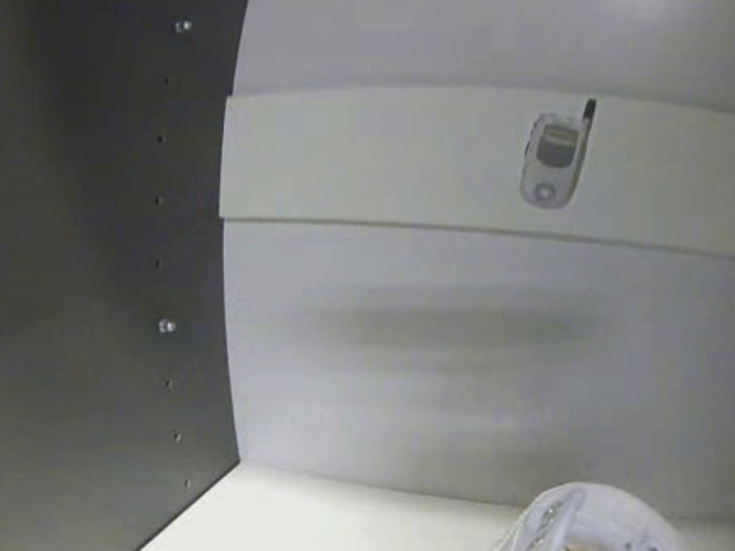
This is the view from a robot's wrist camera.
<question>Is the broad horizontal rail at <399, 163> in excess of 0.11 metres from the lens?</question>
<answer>Yes.</answer>
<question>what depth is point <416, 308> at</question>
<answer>About 26.2 centimetres.</answer>
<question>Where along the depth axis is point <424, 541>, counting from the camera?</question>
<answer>About 23.0 centimetres.</answer>
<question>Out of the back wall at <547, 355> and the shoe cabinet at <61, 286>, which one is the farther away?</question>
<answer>The back wall.</answer>
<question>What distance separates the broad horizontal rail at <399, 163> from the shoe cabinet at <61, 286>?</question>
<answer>About 15.9 centimetres.</answer>
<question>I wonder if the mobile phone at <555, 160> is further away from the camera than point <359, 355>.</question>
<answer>No.</answer>
